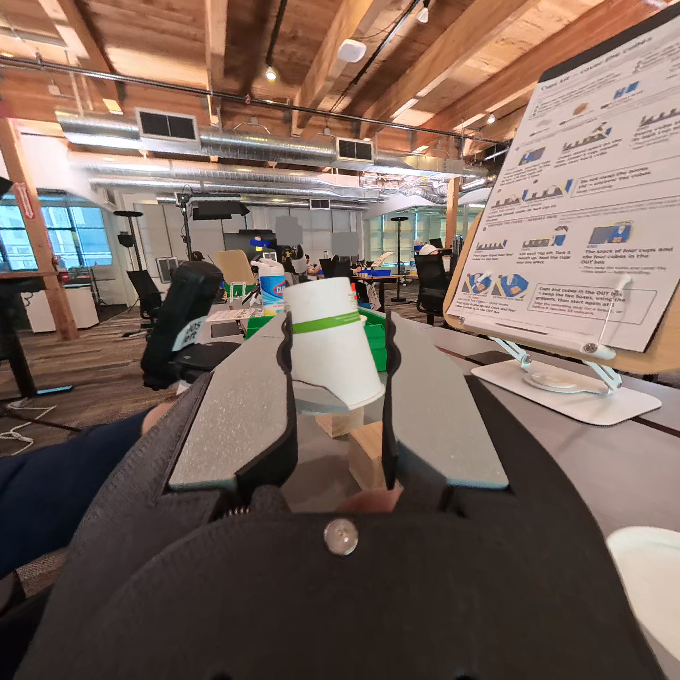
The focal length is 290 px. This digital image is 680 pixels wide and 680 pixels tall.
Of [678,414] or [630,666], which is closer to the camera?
[630,666]

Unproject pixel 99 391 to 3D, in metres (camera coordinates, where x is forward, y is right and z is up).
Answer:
(2.427, -2.048, -0.435)

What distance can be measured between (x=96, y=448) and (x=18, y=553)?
89mm

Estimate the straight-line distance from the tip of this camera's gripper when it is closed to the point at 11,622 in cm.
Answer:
49.5

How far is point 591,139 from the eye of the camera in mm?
403

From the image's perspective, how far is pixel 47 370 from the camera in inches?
117.11

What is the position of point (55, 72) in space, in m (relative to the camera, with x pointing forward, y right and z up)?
(3.292, -3.284, 3.084)

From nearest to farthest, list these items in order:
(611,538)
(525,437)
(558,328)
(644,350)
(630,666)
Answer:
1. (630,666)
2. (525,437)
3. (611,538)
4. (644,350)
5. (558,328)

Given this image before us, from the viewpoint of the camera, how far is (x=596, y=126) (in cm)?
40.3

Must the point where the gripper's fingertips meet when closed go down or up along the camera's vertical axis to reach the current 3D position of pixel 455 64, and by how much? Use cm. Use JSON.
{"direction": "up", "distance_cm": 306.2}

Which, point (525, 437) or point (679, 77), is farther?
point (679, 77)

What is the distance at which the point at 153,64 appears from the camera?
3.410 meters

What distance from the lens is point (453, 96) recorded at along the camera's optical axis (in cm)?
450.6

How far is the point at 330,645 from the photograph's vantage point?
3.9 centimetres

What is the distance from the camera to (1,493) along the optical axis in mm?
233

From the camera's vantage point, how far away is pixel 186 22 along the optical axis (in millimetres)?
2904

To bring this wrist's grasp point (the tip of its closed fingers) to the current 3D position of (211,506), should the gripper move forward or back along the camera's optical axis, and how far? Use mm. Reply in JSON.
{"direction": "back", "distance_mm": 95}

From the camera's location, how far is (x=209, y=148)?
403.3 centimetres

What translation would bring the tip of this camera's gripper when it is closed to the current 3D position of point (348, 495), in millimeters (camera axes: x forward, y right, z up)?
(125, 9, -166)

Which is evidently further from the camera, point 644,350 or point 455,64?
point 455,64

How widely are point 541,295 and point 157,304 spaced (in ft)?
15.181

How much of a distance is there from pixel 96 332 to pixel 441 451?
5927 millimetres

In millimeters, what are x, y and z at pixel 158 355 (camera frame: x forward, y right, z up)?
(251, -160, -14)

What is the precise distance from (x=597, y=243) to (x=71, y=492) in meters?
0.621

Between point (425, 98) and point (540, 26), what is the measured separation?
5.281ft

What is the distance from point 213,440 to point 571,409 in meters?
0.500

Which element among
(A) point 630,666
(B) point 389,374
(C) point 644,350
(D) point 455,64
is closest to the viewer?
(A) point 630,666
